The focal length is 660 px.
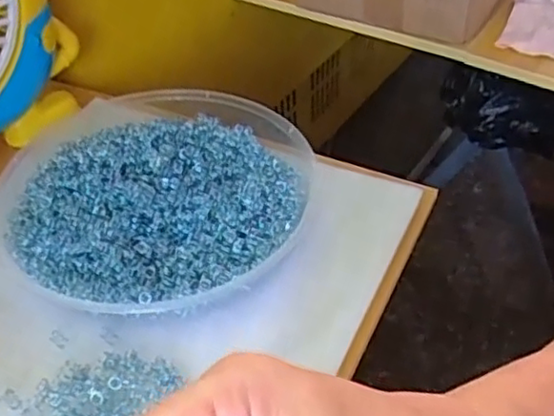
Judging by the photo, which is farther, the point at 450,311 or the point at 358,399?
the point at 450,311

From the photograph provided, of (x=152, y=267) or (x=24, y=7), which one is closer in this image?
(x=152, y=267)

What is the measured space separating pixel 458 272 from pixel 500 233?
16.1 cm

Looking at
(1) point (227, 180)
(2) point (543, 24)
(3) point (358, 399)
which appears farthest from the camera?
(2) point (543, 24)

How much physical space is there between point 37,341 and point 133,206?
0.378 feet

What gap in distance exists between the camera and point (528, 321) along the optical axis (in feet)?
3.837

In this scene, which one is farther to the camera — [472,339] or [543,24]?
[472,339]

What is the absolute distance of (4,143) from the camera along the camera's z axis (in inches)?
25.20

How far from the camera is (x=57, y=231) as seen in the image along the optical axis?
0.479 m

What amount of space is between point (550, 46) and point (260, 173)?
0.409 m

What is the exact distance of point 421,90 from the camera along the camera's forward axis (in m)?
1.363

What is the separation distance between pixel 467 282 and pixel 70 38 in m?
0.860

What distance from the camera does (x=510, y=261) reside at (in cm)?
128.5

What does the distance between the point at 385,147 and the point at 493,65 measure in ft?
2.794

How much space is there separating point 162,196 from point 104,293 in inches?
3.84

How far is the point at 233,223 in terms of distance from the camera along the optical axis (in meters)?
0.493

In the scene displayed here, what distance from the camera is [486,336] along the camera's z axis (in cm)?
115.4

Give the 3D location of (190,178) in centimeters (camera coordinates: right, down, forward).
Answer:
(-6.9, -2.3, 53.2)

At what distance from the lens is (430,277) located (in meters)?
1.230

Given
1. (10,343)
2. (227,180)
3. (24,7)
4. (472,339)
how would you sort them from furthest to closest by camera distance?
(472,339) → (24,7) → (227,180) → (10,343)

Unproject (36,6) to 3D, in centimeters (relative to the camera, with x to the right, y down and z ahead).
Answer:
(-21.7, -18.2, 60.1)

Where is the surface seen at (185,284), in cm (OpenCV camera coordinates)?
(-6.2, 5.2, 45.5)

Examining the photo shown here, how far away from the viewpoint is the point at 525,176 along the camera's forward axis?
4.168 feet
